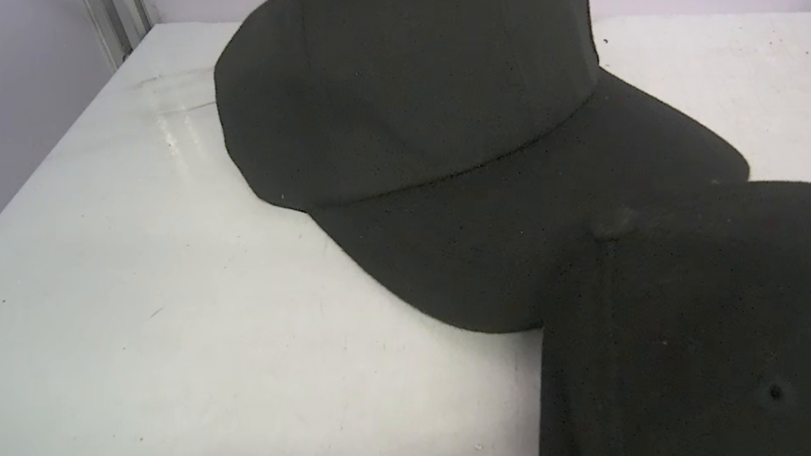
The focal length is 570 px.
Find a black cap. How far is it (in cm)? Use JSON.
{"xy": [425, 112], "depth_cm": 23.7}
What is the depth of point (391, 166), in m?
0.24
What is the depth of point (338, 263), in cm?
25.2
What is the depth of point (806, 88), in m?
0.30
